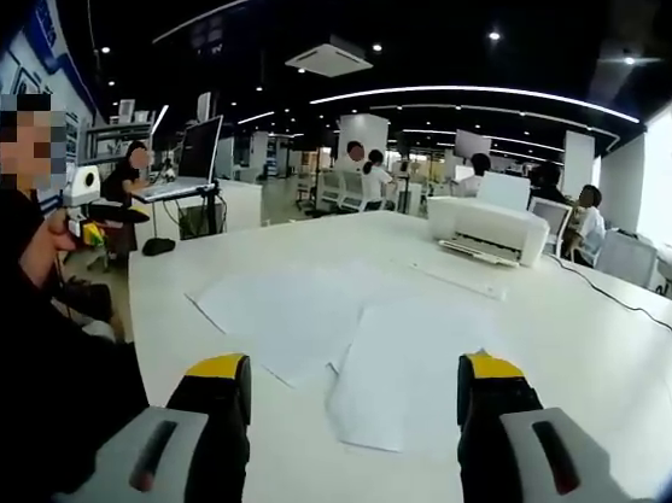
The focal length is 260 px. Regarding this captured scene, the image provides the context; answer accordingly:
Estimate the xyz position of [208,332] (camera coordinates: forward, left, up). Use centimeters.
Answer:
(31.0, 17.9, -11.3)

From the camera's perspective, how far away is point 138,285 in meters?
0.392

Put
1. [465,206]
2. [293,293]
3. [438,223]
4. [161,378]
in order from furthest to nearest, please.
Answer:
[438,223] → [465,206] → [293,293] → [161,378]

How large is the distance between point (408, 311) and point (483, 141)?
3253 mm

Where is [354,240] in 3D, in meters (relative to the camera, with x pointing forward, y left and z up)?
(0.756, -0.054, 0.032)

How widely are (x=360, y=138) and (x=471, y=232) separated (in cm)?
464.8

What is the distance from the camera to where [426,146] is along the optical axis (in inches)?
184.86

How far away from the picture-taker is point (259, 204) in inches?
85.28

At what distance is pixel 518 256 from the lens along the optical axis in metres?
0.644

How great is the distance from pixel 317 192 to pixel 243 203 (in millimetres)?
2097

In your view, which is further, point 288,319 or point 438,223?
point 438,223

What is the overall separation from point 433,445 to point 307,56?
3635mm

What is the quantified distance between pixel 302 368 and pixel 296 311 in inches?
4.78

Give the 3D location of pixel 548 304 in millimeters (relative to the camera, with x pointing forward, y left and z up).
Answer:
(396, -452, -120)

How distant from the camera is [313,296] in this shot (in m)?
0.432

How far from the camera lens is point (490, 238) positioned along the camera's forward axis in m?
0.703

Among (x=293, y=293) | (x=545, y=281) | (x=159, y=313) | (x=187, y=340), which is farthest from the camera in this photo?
(x=545, y=281)

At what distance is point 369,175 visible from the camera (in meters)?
3.102

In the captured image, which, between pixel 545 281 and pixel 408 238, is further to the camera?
pixel 408 238

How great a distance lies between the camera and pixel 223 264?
20.62 inches

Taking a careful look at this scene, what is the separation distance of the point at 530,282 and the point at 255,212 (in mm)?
2095

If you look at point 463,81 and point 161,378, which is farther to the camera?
point 463,81

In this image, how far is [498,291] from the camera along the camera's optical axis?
18.20 inches
